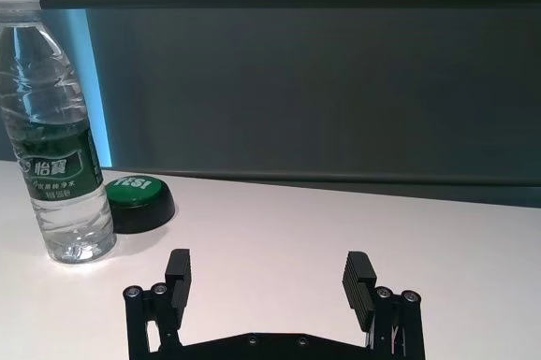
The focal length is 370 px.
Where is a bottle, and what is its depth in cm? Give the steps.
Pixel: (38, 90)
Endpoints: (10, 10), (93, 258)
Size in pixels = sqrt((93 - 10)**2 + (258 - 10)**2) = 262 px
Real size ~ 20.7 cm
Distance = focal length * real size / size in pixels = 370 * 20.7 / 262 = 29.2 cm
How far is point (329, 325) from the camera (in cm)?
28.0
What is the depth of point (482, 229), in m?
0.395
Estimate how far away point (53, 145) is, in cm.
28.9
